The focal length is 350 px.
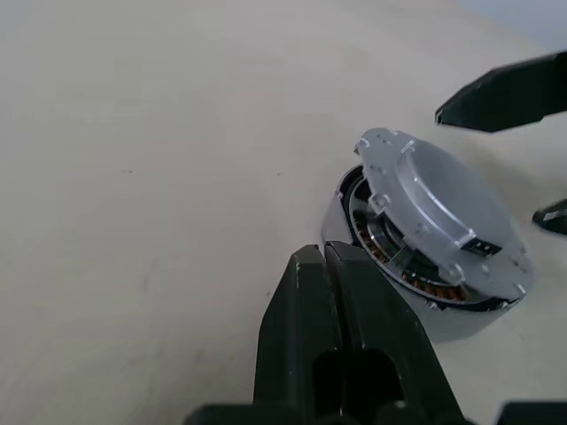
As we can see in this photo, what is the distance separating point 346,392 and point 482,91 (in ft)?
0.469

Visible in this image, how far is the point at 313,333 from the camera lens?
2.39 inches

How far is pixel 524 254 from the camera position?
136 mm

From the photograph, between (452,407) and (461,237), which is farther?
(461,237)

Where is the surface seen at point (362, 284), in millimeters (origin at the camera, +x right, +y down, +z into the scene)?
(16, 14, 71)

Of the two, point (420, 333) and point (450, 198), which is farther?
point (450, 198)

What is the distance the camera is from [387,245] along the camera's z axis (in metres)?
0.128

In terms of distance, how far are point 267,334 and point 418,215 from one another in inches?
3.02

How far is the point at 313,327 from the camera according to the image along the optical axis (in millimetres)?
62

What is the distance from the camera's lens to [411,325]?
0.216ft

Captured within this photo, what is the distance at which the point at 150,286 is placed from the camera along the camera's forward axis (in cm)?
13.0

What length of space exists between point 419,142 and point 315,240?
63mm

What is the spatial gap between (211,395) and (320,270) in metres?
0.063

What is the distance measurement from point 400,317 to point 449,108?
120 millimetres

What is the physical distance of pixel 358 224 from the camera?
0.134 metres

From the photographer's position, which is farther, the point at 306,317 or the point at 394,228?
the point at 394,228

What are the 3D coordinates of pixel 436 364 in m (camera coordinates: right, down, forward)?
(0.027, 0.026, 0.061)

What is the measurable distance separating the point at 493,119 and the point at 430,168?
49 mm

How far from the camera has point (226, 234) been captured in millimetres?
156

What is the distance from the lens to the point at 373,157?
14.0 centimetres

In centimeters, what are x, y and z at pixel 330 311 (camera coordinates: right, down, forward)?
(0.9, 1.8, 6.6)
